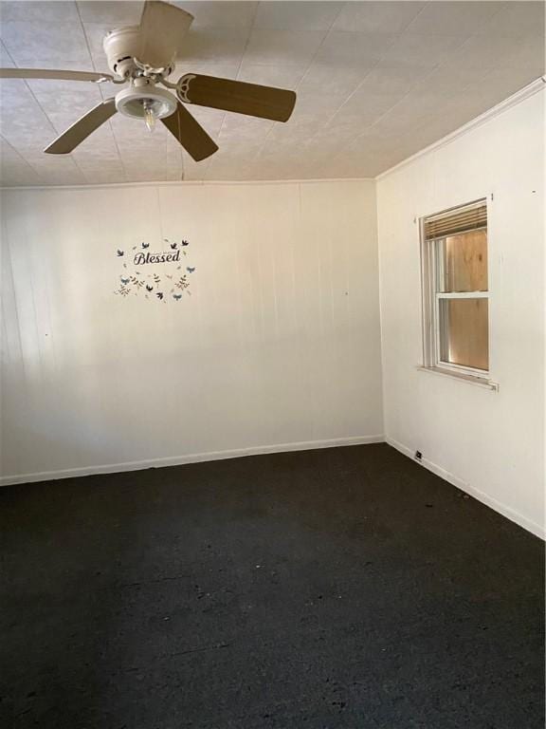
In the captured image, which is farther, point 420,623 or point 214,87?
point 420,623

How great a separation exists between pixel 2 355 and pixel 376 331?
133 inches

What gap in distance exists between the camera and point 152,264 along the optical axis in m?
4.14

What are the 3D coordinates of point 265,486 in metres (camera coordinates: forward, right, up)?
(3.75, -0.06, -0.97)

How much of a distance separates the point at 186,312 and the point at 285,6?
2.83 metres

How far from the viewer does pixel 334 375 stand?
14.9 feet

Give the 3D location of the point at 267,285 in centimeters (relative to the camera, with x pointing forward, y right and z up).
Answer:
(434, -5, 73)

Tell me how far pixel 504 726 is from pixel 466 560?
40.2 inches

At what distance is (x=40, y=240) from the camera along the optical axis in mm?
3959

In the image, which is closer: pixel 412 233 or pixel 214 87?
pixel 214 87

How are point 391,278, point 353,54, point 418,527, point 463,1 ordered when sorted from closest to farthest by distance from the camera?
point 463,1, point 353,54, point 418,527, point 391,278

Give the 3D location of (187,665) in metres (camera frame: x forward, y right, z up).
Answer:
(1.95, -0.36, -1.25)

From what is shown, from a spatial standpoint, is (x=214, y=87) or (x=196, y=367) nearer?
(x=214, y=87)

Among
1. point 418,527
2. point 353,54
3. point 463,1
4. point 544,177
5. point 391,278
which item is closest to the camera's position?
point 463,1

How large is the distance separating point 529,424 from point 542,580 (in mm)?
831

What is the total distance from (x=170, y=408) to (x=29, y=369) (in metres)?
1.24

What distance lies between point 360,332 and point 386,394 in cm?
65

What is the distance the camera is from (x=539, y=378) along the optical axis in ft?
8.56

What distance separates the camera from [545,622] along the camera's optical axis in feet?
6.72

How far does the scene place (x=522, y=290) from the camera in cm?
269

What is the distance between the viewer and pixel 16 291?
13.0ft

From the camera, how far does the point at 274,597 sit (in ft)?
7.75

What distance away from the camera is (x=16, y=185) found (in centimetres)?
382
